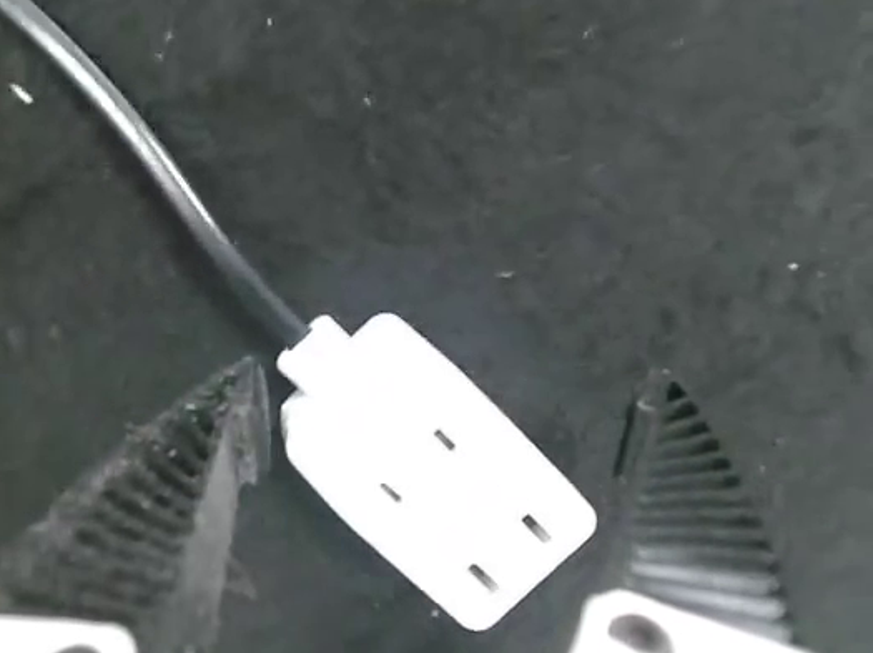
Q: How wide should I open the fingers to get around the white plug near <394, 437>? Round it. Reply in plain English.
A: The breadth of the white plug near <394, 437> is about 3 cm.
Q: Give me the longest visible dimension of the white plug near <394, 437>. Round it. Reply in plain English.
A: At full length, the white plug near <394, 437> measures close to 5 cm.
Q: What's the camera's distance to the white plug near <394, 437>? Round it. Reply in plain English.
A: Along the camera's viewing axis, the white plug near <394, 437> is 11 cm out.
